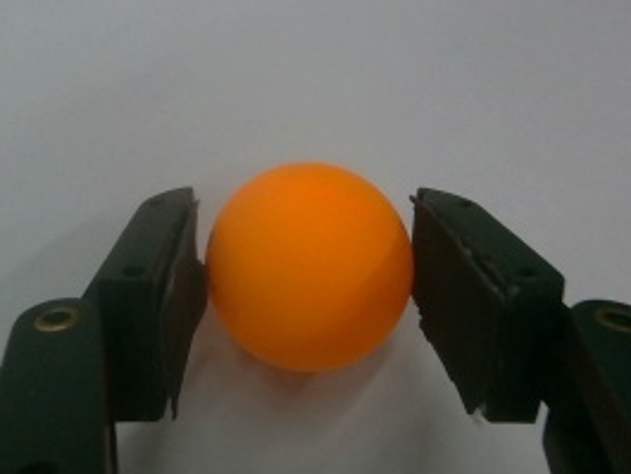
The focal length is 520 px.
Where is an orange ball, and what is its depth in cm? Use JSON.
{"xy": [310, 258], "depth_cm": 7.8}
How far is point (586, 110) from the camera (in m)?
0.178
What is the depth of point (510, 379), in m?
0.067
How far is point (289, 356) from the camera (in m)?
0.083
